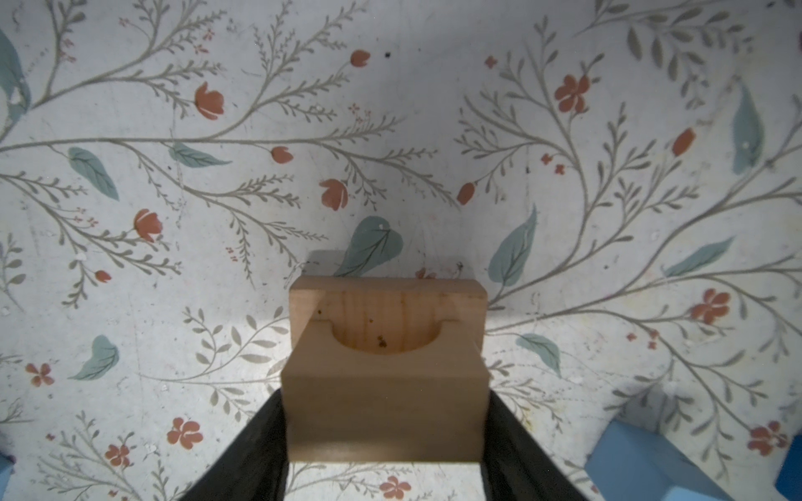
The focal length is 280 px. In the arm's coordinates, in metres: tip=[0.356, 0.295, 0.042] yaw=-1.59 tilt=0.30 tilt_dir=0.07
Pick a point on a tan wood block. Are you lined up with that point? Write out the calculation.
Tan wood block: pixel (381, 390)
Where the gripper would land: (383, 404)
Offset right in the image ≈ 0.000 m
Offset up in the image ≈ 0.015 m
Image right, in the arm's axes = (cos(yaw), sin(yaw)) = (cos(-1.59), sin(-1.59)) = (-0.019, -1.000)
Image up, in the arm's axes = (-sin(yaw), cos(yaw)) = (1.000, -0.019)
Move = offset right × image right + offset up × image up = 0.000 × (-0.019, -1.000) + 0.015 × (1.000, -0.019) = (0.015, 0.000) m
New position = tip + move = (0.356, 0.295) + (0.015, 0.000) = (0.371, 0.295) m
Length of the move = √(0.015² + 0.000²) = 0.015 m
Lined up (within 0.02 m)? 0.015 < 0.02, so yes
